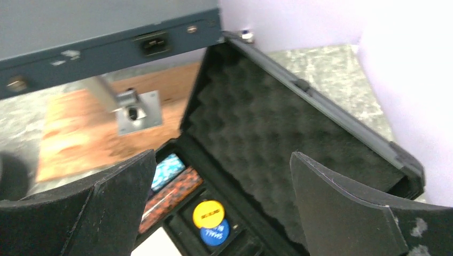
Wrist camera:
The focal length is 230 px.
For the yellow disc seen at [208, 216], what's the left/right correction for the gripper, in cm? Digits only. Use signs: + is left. 3.4
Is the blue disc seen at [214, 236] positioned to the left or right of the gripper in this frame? left
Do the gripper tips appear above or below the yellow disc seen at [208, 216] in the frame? Above
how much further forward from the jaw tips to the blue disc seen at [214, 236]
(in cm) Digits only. 3.1
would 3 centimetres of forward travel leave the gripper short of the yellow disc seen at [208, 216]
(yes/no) Yes
